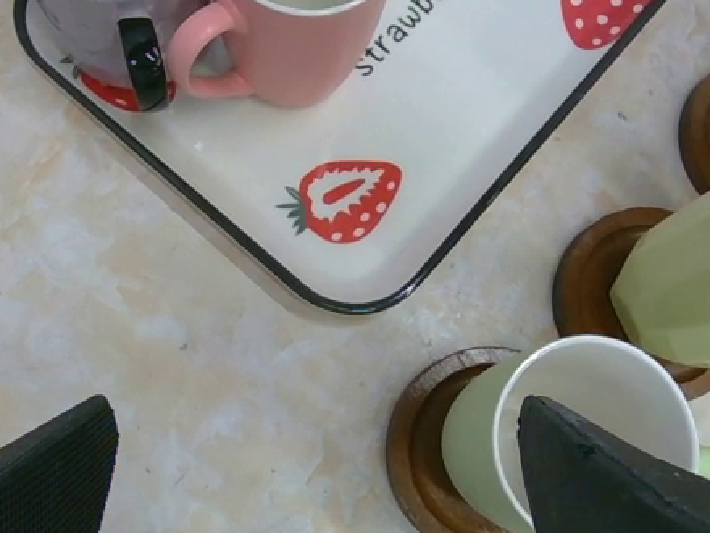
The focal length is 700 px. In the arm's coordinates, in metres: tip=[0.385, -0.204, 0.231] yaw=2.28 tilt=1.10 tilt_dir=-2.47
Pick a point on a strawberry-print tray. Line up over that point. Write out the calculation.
Strawberry-print tray: at (346, 186)
Spot straight below the gripper: (286, 458)
Gap right in the image ≈ 0.030 m
Gap up in the image ≈ 0.146 m
Image right, in the arm's axes = (cos(yaw), sin(yaw)) = (cos(2.28), sin(2.28)) = (-0.651, 0.759)
Image up, in the arm's axes = (-sin(yaw), cos(yaw)) = (-0.759, -0.651)
Move = gap right * image right + gap up * image up = 0.030 * (-0.651, 0.759) + 0.146 * (-0.759, -0.651) = (-0.130, -0.072) m
Goal = tip + move = (0.385, -0.204) + (-0.130, -0.072) = (0.255, -0.276) m
Distance to move = sqrt((-0.130)^2 + (-0.072)^2) = 0.149 m
Lined up before moving (within 0.02 m)? 0.149 >= 0.02, so no
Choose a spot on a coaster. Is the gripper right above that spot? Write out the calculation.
Coaster: at (597, 252)
Spot straight below the gripper: (286, 458)
Gap right in the image ≈ 0.169 m
Gap up in the image ≈ 0.112 m
Image right, in the arm's axes = (cos(yaw), sin(yaw)) = (cos(2.28), sin(2.28)) = (-0.651, 0.759)
Image up, in the arm's axes = (-sin(yaw), cos(yaw)) = (-0.759, -0.651)
Move = gap right * image right + gap up * image up = 0.169 * (-0.651, 0.759) + 0.112 * (-0.759, -0.651) = (-0.195, 0.055) m
Goal = tip + move = (0.385, -0.204) + (-0.195, 0.055) = (0.190, -0.149) m
Distance to move = sqrt((-0.195)^2 + 0.055^2) = 0.203 m
Lined up (within 0.02 m)? 0.203 >= 0.02, so no
